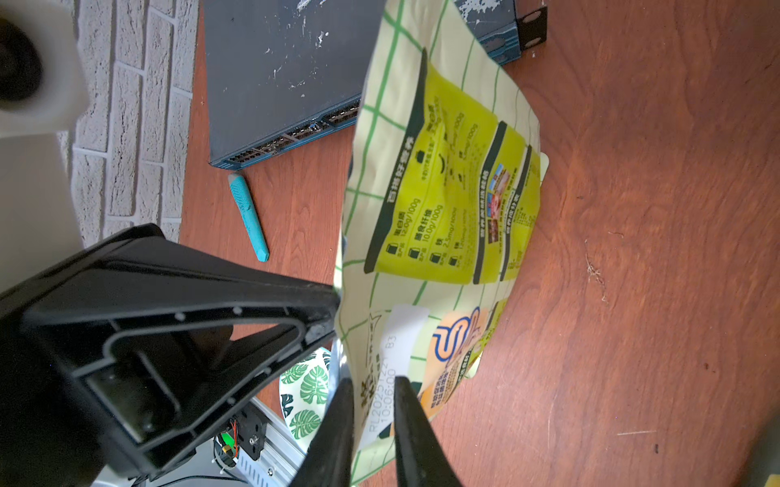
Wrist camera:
Looking at the image, does the teal utility knife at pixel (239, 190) sit to the right of the end effector? True or false? False.
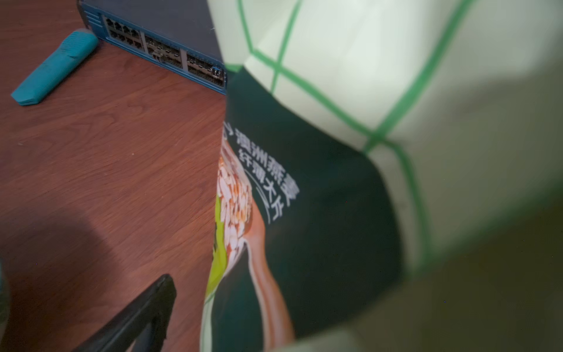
Looking at the image, does the teal utility knife sit to the right of the end effector? True or false? False.
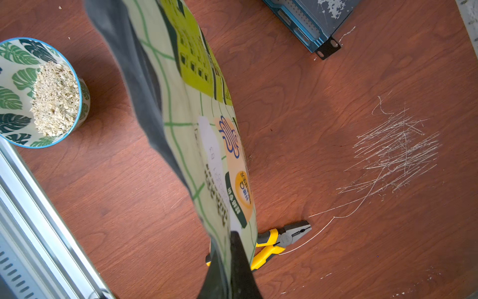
Looking at the image, does the breakfast bowl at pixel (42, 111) sit to the right of the end effector? True or false? False.
